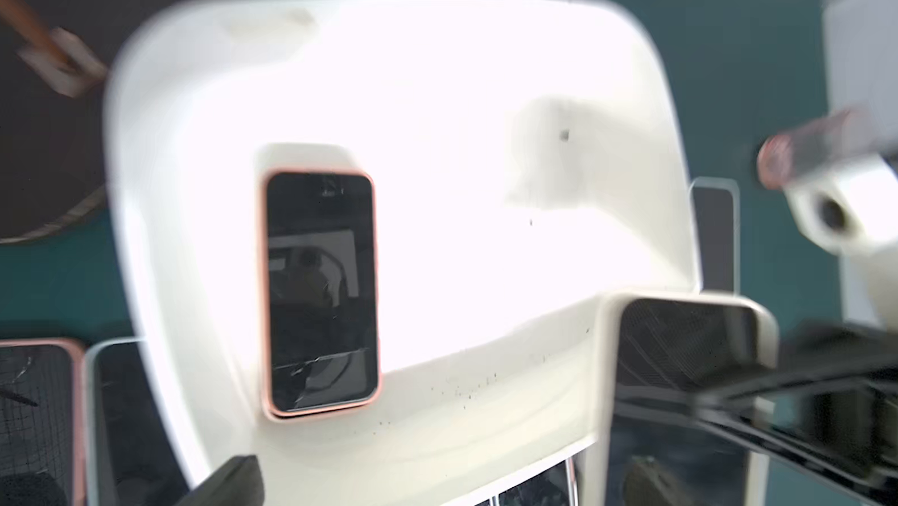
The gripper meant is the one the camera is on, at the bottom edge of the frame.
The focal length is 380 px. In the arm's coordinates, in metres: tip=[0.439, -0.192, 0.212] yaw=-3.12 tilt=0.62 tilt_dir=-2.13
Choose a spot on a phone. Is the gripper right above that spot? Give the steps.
Phone: pixel (318, 268)
Where the gripper would land: (348, 355)
Error right in the image ≈ -0.020 m
Error up in the image ≈ 0.054 m
Image right, in the arm's axes = (cos(yaw), sin(yaw)) = (cos(-3.12), sin(-3.12)) = (-1.000, -0.022)
Image up, in the arm's axes = (-sin(yaw), cos(yaw)) = (0.022, -1.000)
Move = error right × image right + error up × image up = -0.020 × (-1.000, -0.022) + 0.054 × (0.022, -1.000) = (0.021, -0.054) m
New position = tip + move = (0.439, -0.192) + (0.021, -0.054) = (0.460, -0.246) m
Length of the move = √(0.021² + (-0.054)²) = 0.058 m
Lined up (within 0.02 m)? 0.058 ≥ 0.02, so no
